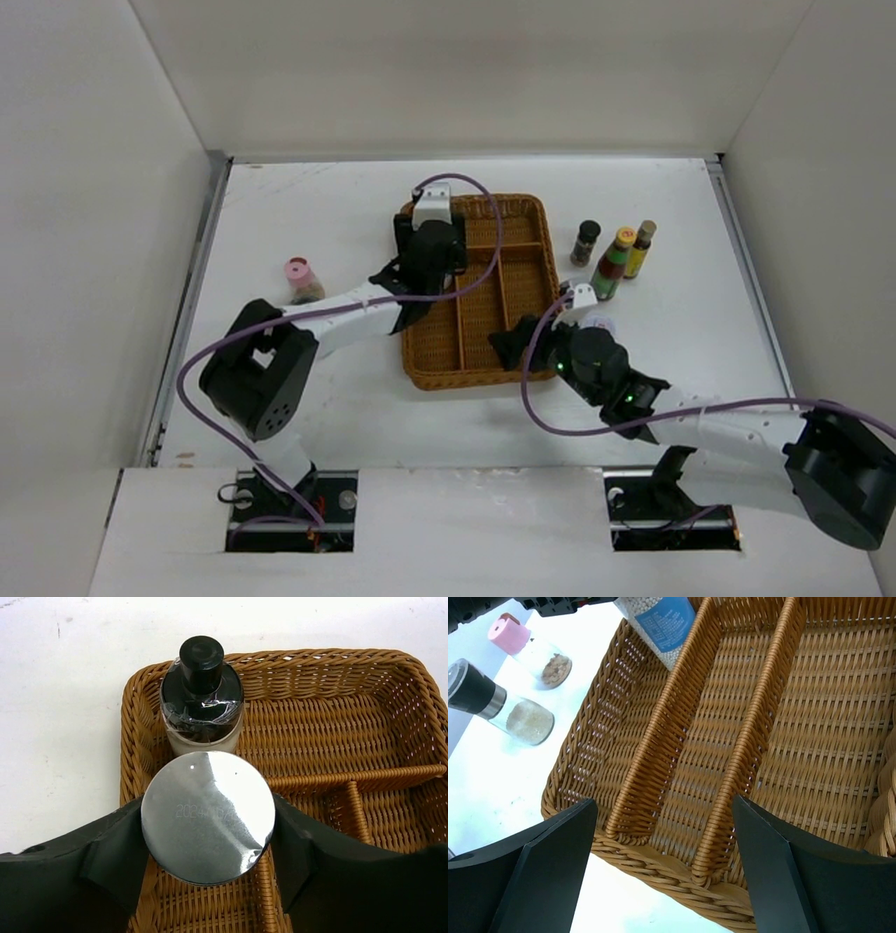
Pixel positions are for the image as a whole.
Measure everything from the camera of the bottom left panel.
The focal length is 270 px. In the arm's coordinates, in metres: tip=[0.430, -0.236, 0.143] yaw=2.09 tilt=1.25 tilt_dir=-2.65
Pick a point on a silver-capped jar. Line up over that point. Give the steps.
Silver-capped jar: pixel (207, 817)
Spot straight below the gripper: (210, 799)
Offset right in the image ≈ -0.002 m
Offset up in the image ≈ -0.016 m
Image right, in the arm's axes = (cos(yaw), sin(yaw)) = (cos(2.09), sin(2.09)) = (-0.496, 0.868)
Image up, in the arm's axes = (-sin(yaw), cos(yaw)) = (-0.868, -0.496)
Move = offset right × image right + offset up × image up = -0.002 × (-0.496, 0.868) + (-0.016) × (-0.868, -0.496) = (0.015, 0.006) m
New position = tip + move = (0.430, -0.236) + (0.015, 0.006) = (0.445, -0.230) m
Distance to move = √(0.015² + 0.006²) = 0.016 m
Lined up before moving (within 0.02 m)? 0.016 < 0.02, so yes
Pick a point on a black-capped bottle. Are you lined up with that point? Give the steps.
Black-capped bottle: pixel (202, 695)
Spot straight below the gripper: (210, 799)
Offset right in the image ≈ -0.005 m
Offset up in the image ≈ 0.065 m
Image right, in the arm's axes = (cos(yaw), sin(yaw)) = (cos(2.09), sin(2.09)) = (-0.496, 0.868)
Image up, in the arm's axes = (-sin(yaw), cos(yaw)) = (-0.868, -0.496)
Move = offset right × image right + offset up × image up = -0.005 × (-0.496, 0.868) + 0.065 × (-0.868, -0.496) = (-0.054, -0.037) m
New position = tip + move = (0.430, -0.236) + (-0.054, -0.037) = (0.376, -0.273) m
Distance to move = √((-0.054)² + (-0.037)²) = 0.065 m
Lined up (within 0.02 m)? 0.065 ≥ 0.02, so no
